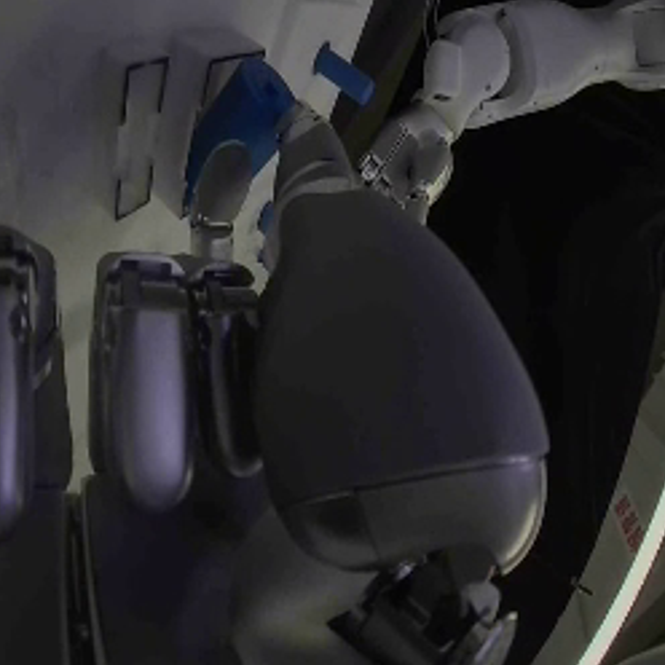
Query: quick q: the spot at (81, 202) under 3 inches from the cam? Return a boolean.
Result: false
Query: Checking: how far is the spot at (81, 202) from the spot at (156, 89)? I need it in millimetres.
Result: Roughly 46 millimetres.
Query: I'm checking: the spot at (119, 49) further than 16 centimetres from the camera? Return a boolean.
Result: false
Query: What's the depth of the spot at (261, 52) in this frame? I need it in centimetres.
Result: About 13.3 centimetres.
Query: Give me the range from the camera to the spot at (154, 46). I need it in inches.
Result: Around 3.9 inches.
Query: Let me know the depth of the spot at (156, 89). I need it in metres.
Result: 0.101 metres.
